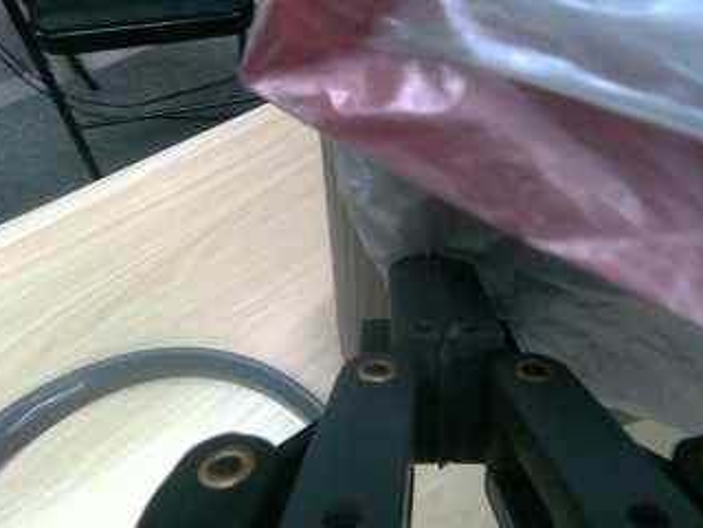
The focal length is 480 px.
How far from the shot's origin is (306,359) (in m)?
0.322

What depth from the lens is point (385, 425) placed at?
62 mm

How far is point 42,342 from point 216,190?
161mm

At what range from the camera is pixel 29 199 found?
3.826 ft

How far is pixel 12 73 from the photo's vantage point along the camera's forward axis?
4.534ft

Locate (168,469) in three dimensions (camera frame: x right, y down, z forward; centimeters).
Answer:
(-10.6, 12.0, 28.3)

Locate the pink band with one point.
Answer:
(576, 188)

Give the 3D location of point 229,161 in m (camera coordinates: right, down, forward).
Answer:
(-0.103, -0.087, 0.411)

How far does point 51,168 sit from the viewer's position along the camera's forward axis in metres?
1.217

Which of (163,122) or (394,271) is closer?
(394,271)

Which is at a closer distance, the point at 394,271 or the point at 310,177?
the point at 394,271

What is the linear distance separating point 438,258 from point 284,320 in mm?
235

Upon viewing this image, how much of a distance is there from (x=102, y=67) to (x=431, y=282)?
1.618m

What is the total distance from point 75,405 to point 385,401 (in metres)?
0.292

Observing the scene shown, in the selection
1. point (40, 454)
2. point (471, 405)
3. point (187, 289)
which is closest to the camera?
point (471, 405)

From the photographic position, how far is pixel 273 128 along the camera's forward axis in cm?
43.6

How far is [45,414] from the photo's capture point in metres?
0.286

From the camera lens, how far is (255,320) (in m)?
0.336
